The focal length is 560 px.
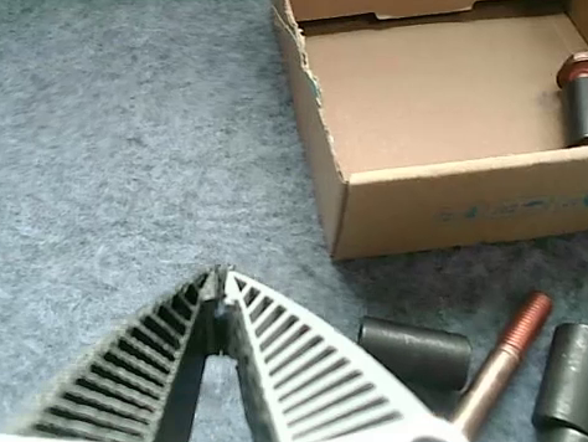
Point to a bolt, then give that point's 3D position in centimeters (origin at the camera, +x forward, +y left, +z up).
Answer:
(503, 355), at (19.2, -6.8, -4.4)

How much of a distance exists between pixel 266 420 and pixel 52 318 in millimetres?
139

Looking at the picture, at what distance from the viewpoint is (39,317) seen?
202mm

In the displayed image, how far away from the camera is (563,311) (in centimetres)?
21.0

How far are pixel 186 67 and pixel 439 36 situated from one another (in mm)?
128

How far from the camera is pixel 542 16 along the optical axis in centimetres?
29.3

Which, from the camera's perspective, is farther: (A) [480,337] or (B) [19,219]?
(B) [19,219]

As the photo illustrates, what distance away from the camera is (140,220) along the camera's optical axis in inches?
8.87

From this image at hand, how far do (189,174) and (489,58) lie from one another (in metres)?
0.155

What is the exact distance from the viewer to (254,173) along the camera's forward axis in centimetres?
23.9

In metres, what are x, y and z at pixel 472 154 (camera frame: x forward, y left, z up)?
(0.243, -0.075, 0.028)

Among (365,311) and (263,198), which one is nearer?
(365,311)

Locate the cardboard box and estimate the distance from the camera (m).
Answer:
[453, 206], 0.193 m

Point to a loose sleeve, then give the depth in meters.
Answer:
(416, 350), 0.185 meters

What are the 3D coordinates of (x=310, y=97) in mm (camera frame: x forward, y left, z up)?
(199, -6, 44)

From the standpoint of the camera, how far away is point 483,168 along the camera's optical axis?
0.176 m

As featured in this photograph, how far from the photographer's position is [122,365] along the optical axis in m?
0.097

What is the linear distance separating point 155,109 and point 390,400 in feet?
0.662

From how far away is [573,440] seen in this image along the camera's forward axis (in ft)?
0.565

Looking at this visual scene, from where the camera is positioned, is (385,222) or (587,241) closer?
(385,222)
